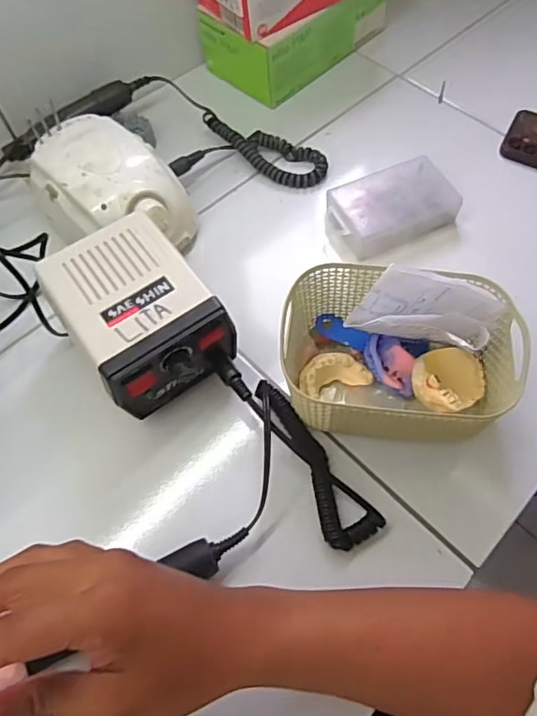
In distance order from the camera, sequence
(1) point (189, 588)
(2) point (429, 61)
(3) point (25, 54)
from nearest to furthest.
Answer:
(1) point (189, 588) → (3) point (25, 54) → (2) point (429, 61)

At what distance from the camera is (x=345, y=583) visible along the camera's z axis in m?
0.372

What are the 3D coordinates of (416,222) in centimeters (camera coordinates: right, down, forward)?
(14.2, -13.0, 48.3)

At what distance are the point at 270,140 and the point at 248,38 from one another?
0.339 feet

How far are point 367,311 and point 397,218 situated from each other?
128mm

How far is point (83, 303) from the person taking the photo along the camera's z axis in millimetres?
389

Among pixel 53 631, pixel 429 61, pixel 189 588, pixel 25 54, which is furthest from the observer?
pixel 429 61

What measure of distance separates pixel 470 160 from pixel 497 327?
262mm

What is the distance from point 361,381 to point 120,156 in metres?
0.292

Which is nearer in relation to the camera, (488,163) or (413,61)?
(488,163)

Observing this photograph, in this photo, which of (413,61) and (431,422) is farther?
(413,61)

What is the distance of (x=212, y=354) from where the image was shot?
0.431 meters

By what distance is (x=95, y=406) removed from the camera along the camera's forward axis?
44.8 cm

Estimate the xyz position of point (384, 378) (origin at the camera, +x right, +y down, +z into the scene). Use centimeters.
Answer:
(9.5, 1.6, 41.7)

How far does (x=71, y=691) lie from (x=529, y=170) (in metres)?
0.584

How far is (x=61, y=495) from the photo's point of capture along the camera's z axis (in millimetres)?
430

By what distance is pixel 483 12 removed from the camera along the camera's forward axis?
0.680m

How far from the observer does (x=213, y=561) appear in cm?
36.8

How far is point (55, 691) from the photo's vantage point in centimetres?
25.0

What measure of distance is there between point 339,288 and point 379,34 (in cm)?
44.0

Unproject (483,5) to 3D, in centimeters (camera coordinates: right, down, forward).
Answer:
(29.9, -48.9, 68.3)

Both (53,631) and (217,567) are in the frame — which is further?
(217,567)

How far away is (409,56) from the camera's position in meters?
0.635
